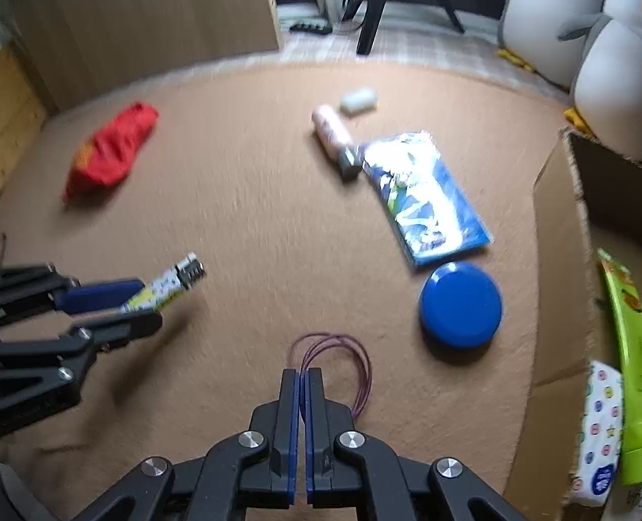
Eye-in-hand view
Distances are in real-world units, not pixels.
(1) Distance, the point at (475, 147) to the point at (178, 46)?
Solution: approximately 43.8 centimetres
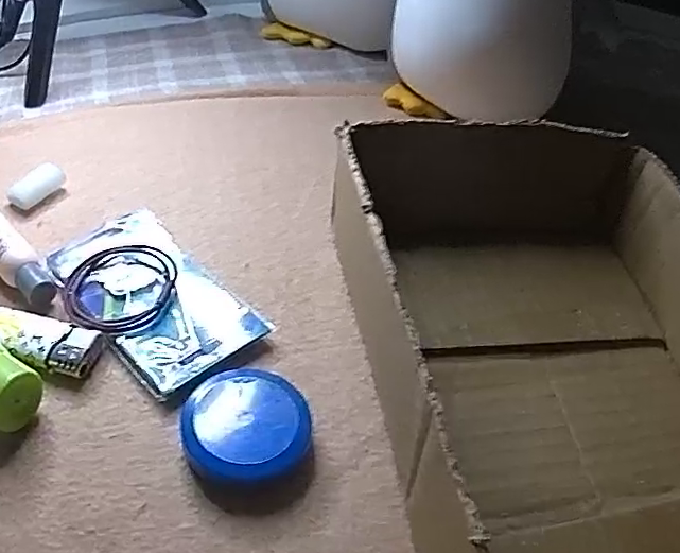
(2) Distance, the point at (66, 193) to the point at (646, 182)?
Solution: approximately 32.0 centimetres
